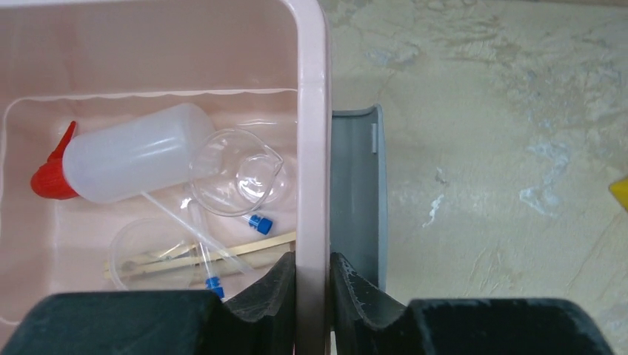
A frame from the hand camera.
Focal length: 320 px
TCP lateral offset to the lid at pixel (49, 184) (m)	left 0.213
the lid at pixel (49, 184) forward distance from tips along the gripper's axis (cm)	10.5
